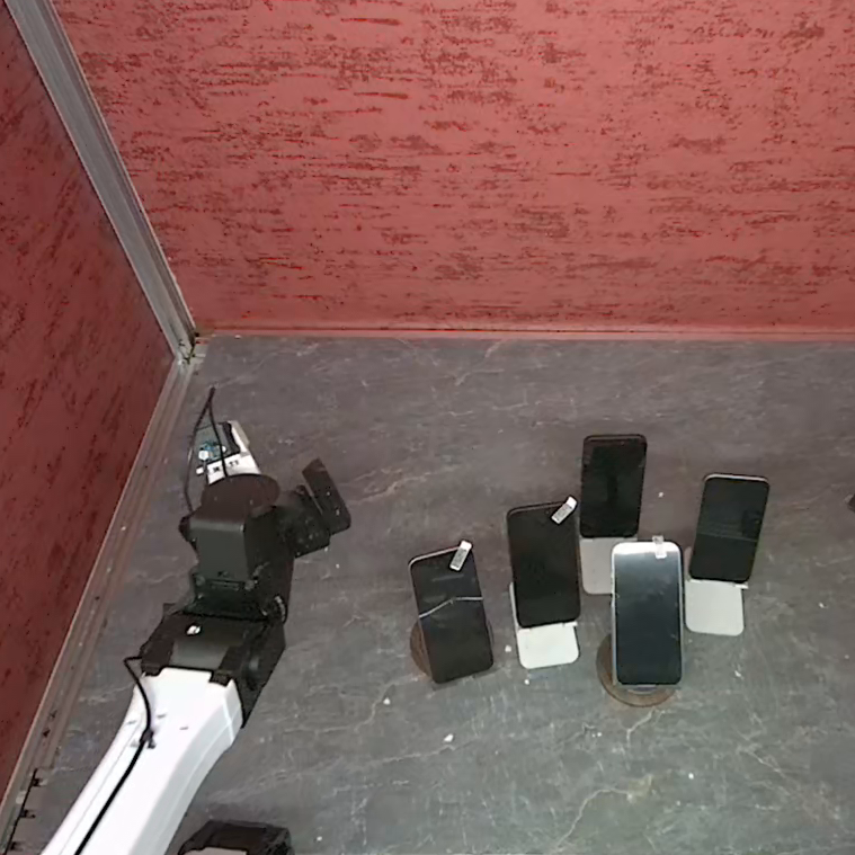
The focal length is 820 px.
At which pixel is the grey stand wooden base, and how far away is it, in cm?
(630, 695), 88.7 cm
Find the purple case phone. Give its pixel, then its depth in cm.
(447, 597), 85.4 cm
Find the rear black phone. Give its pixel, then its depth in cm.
(613, 470), 109.6 cm
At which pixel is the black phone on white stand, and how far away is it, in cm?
(549, 527), 84.6 cm
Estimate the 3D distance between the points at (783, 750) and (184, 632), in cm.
61.3
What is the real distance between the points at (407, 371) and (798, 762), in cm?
72.2
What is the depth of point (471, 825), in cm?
81.0
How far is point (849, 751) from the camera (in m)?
0.860
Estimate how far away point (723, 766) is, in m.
0.845
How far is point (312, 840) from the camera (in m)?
0.801
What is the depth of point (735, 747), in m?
0.863
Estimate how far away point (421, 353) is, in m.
1.217
